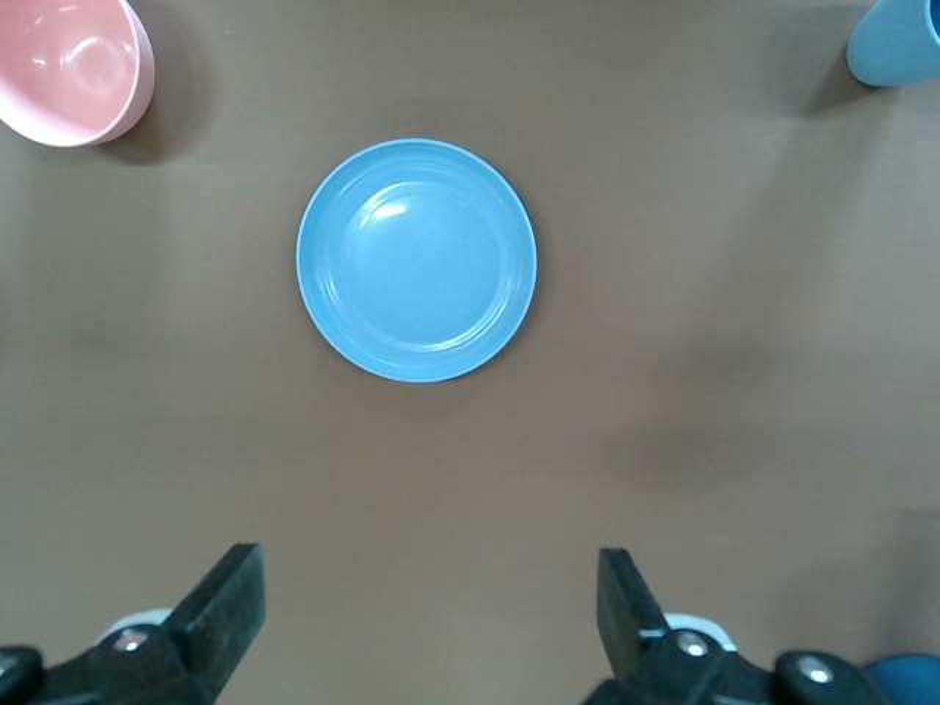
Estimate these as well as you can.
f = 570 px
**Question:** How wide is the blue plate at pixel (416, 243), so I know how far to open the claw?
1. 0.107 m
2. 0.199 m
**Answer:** 2

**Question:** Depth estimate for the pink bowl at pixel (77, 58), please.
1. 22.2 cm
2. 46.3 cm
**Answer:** 2

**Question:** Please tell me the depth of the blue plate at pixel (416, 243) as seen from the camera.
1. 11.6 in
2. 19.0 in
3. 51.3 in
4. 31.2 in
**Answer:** 2

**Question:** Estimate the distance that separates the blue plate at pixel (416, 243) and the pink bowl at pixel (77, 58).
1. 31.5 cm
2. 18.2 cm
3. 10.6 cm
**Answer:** 1

